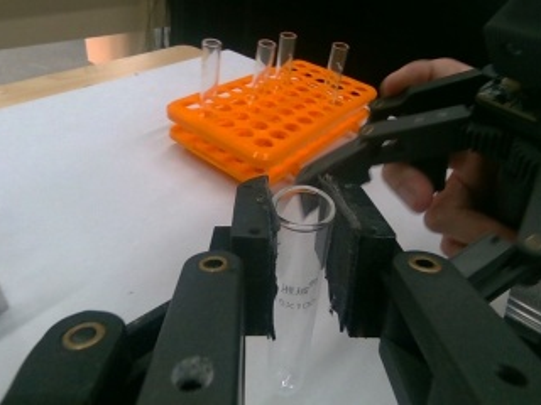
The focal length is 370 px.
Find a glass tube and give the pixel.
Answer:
(298, 279)

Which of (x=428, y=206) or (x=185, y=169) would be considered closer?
(x=428, y=206)

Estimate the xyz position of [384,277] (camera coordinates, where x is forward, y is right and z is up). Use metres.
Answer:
(0.077, 0.024, -0.016)

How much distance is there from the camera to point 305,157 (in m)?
0.362

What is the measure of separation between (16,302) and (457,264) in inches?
9.53

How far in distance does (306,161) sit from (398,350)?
0.300 meters

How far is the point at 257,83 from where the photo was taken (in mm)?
340

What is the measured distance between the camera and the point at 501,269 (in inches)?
4.97

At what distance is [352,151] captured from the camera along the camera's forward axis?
0.174m

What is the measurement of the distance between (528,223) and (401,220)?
0.721 feet

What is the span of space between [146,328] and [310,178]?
11.3cm

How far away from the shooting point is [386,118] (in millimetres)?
191

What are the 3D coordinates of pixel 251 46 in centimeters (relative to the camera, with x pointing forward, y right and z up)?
(136.9, -7.3, 58.6)

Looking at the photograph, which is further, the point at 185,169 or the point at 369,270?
the point at 185,169

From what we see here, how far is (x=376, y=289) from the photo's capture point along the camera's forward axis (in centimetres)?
7.9

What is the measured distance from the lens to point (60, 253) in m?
0.252

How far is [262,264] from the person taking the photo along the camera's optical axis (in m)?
0.079

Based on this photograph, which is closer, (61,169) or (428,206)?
(428,206)
